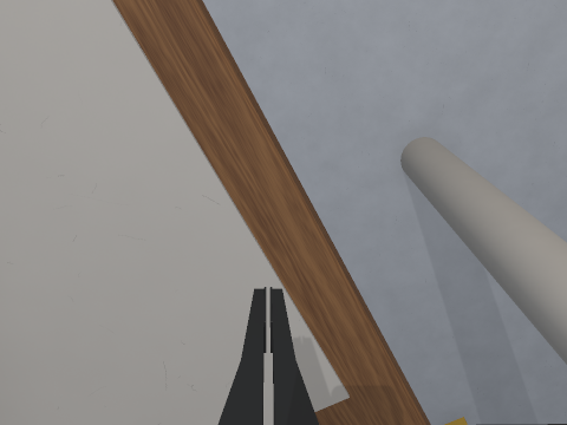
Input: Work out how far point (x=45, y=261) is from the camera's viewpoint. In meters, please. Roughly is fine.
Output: 0.23 meters
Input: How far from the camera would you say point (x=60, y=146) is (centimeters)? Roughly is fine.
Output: 21 centimeters
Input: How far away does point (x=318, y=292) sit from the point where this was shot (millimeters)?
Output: 246 millimeters
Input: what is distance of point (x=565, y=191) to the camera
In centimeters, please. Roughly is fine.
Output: 110 centimeters
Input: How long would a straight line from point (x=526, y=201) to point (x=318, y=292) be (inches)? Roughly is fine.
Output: 39 inches
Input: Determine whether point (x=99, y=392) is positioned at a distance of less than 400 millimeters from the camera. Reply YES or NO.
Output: YES
